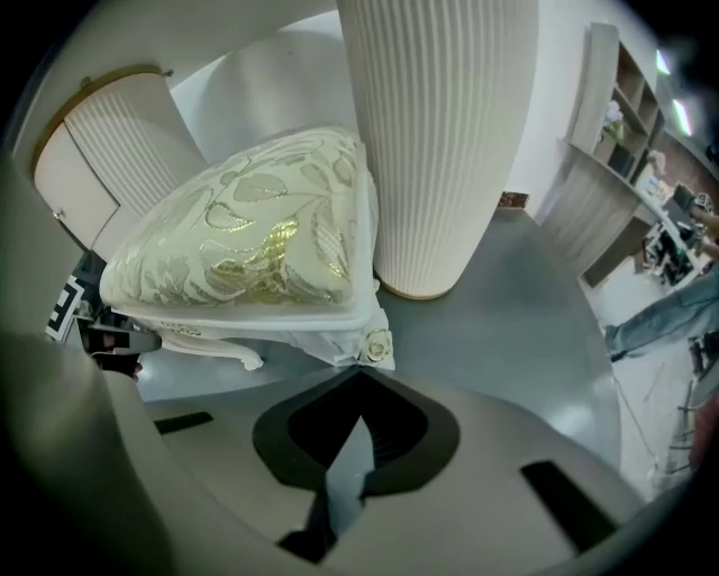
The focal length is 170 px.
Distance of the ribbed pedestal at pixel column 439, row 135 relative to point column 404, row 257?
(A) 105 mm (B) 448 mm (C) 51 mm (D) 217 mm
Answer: (D) 217 mm
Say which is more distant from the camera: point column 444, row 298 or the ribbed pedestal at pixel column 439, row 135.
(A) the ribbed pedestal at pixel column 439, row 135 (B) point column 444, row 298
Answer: (B) point column 444, row 298
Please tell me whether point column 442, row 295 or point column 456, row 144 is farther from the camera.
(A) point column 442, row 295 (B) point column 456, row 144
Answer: (A) point column 442, row 295
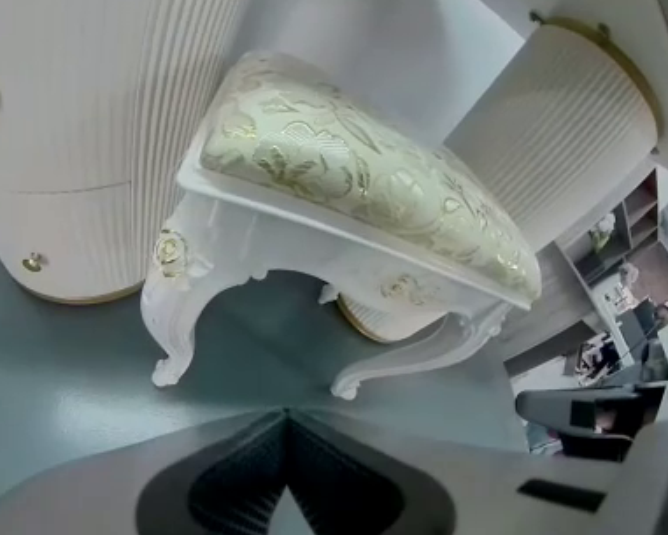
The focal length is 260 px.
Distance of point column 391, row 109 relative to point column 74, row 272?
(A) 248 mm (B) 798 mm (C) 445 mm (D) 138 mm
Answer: (B) 798 mm
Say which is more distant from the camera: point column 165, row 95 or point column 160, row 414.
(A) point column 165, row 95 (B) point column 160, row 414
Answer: (B) point column 160, row 414
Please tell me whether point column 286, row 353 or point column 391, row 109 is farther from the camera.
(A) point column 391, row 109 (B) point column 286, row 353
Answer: (A) point column 391, row 109
